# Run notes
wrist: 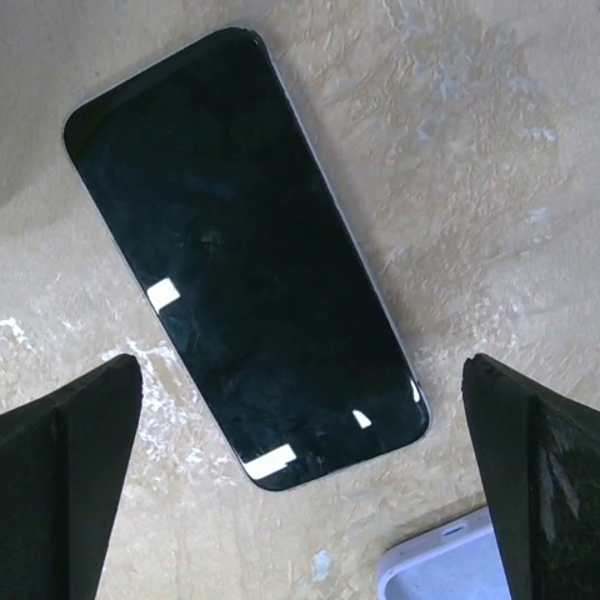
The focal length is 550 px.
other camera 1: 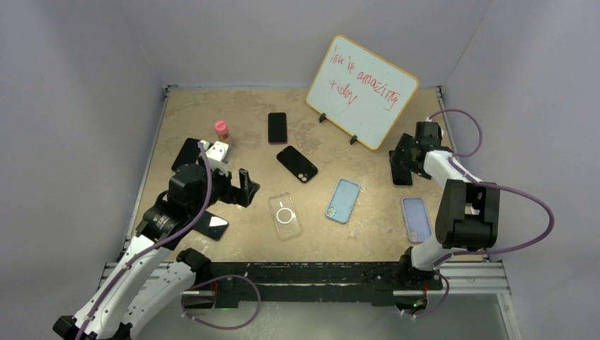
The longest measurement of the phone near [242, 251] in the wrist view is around 14.8 centimetres.
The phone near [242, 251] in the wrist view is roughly 7.2 centimetres across.
